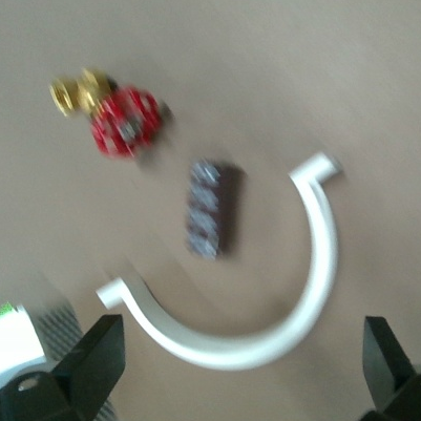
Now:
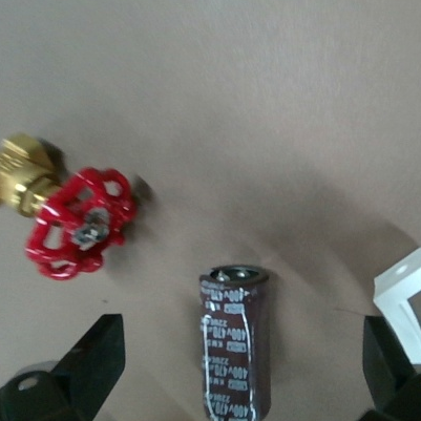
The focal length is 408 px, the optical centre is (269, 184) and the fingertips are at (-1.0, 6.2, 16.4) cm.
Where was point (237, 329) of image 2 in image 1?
[212, 196]
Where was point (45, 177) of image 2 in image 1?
[106, 95]
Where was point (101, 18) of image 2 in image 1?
out of view
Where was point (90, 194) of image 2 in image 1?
[132, 103]
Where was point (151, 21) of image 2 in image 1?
[181, 1]
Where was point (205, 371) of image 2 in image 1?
[190, 221]
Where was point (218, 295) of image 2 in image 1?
[203, 173]
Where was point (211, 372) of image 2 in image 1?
[192, 219]
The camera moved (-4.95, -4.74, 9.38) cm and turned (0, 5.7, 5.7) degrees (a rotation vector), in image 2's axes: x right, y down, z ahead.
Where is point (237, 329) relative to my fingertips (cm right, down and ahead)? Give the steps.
Same point in image 1: (212, 196)
Lens distortion: small
Without the rotation = (212, 196) rotated by (0, -5.7, -5.7) degrees = (171, 204)
Disparity in y = 204 - 329 = -125 px
Pixels from centre = 204 - 184 = 20 px
Depth = (focal length * move down - pixels from centre * move ahead) / disparity = (408 * (-4.74) - 20 * 9.38) / (-125) = (-1933.92 - 187.6) / (-125) = -2121.52 / (-125) = 17.0 cm
Right of the camera = (x - centre x) * depth / focal length = (237 - 269) * 17.0 / 408 = -1.3 cm
Down from the camera = (y - centre y) * depth / focal length = (329 - 184) * 17.0 / 408 = 6.0 cm
From the fingertips = (right, down, depth) - fingertips = (-1.3, 6.0, 17.0) - (-1.0, 6.2, 16.4) = (-0.3, -0.2, 0.6) cm
Would closing now pinch that exact spot? maybe
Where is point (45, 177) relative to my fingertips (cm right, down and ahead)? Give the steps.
Same point in image 1: (106, 95)
Lens distortion: small
Without the rotation = (106, 95) rotated by (0, -5.7, -5.7) degrees = (48, 110)
Disparity in y = 110 - 177 = -67 px
Pixels from centre = 110 - 184 = -74 px
Depth = (focal length * move down - pixels from centre * move ahead) / disparity = (408 * (-4.74) - (-74) * 9.38) / (-67) = (-1933.92 - (-694.12)) / (-67) = -1239.8 / (-67) = 18.5 cm
Right of the camera = (x - centre x) * depth / focal length = (45 - 269) * 18.5 / 408 = -10.2 cm
Down from the camera = (y - centre y) * depth / focal length = (177 - 184) * 18.5 / 408 = -0.3 cm
From the fingertips = (right, down, depth) - fingertips = (-10.2, -0.3, 18.5) - (-1.0, 6.2, 16.4) = (-9.2, -6.5, 2.1) cm
Would closing now pinch that exact spot? no
